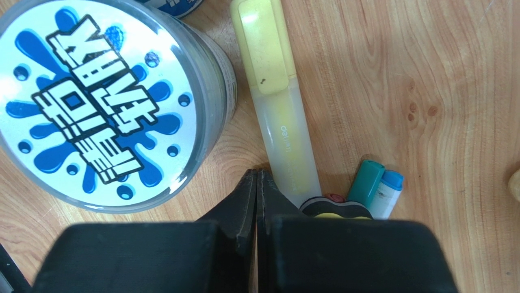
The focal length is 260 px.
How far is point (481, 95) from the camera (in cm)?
13.5
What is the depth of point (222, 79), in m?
0.10
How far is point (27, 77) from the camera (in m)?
0.07
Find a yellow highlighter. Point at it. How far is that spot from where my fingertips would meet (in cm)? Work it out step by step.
Where the fingertips would meet: at (255, 175), depth ~ 14.9 cm
Yellow highlighter: at (257, 14), depth ~ 11.2 cm
Ahead = object depth - fingertip depth = 11.2 - 14.9 = -3.7 cm
Right of the fingertips ~ 0.1 cm
Down from the fingertips ~ -7.3 cm
Distance = sqrt(ahead**2 + right**2 + down**2) = sqrt((-3.7)**2 + 0.1**2 + (-7.3)**2) = 8.2 cm
